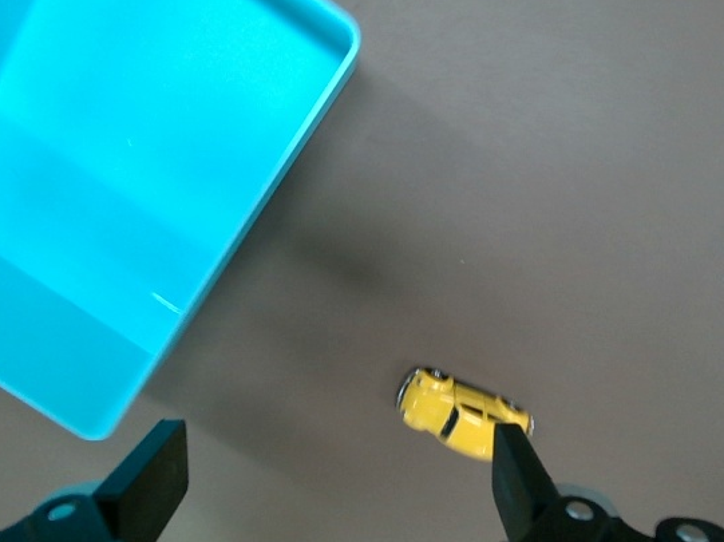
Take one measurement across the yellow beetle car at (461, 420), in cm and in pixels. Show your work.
Physical span ≈ 5.1 cm
Edges: (450, 447), (476, 386)
Apparent span = √((476 - 450)² + (447 - 386)²) = 66 px
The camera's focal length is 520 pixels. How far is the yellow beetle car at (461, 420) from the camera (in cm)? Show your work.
Distance = focal length × physical span / apparent span = 520 × 5.1 / 66 = 40.2 cm
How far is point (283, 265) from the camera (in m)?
0.41
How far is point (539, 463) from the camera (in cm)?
12.5
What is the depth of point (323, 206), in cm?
39.2
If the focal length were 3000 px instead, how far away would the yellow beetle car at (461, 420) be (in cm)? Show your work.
Distance = focal length × physical span / apparent span = 3000 × 5.1 / 66 = 231.8 cm
